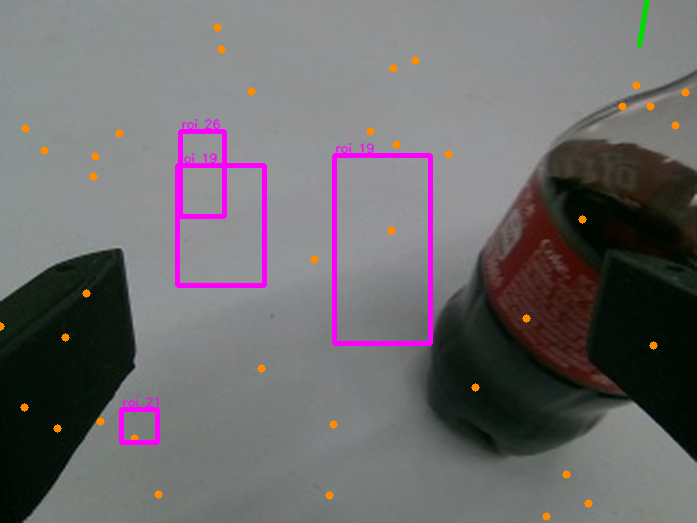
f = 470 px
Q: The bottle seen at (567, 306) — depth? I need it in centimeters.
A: 11.6 centimetres
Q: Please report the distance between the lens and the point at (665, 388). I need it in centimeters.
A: 8.0 centimetres
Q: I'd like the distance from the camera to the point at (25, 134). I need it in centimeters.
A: 22.3 centimetres
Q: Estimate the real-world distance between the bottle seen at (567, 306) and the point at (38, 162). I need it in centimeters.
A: 22.8 centimetres
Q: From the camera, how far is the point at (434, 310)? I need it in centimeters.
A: 20.6 centimetres
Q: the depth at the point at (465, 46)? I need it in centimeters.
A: 36.2 centimetres
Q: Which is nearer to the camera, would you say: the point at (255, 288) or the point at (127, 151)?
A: The point at (255, 288)
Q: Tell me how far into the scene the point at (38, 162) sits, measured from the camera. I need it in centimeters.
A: 21.4 centimetres
